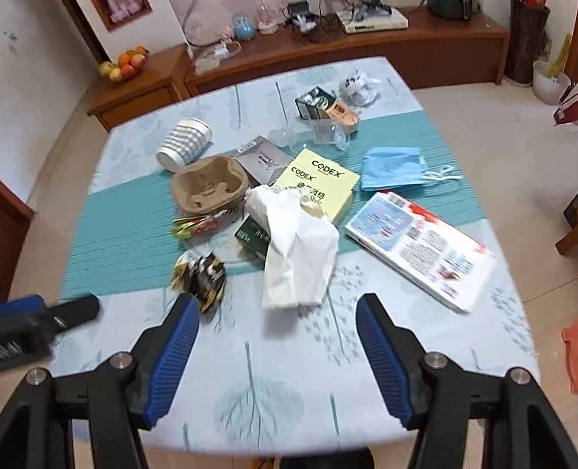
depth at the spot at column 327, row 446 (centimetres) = 25.8
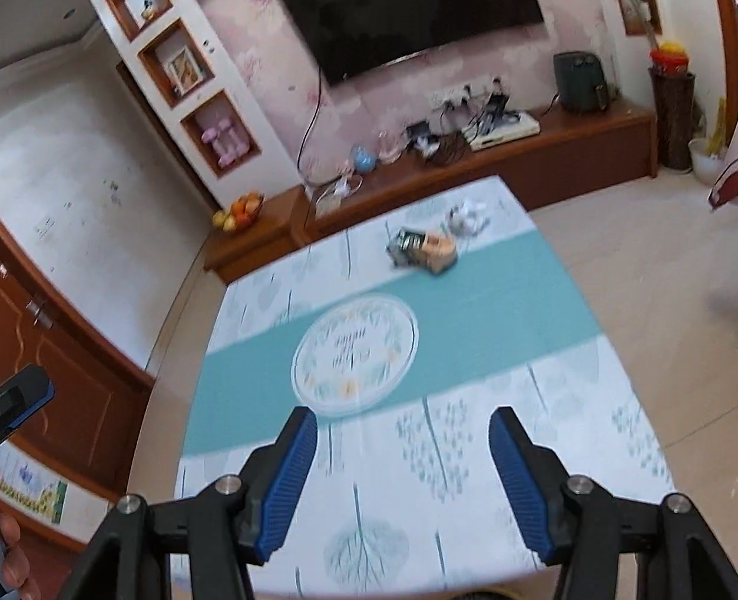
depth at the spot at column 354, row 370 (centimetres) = 48.3
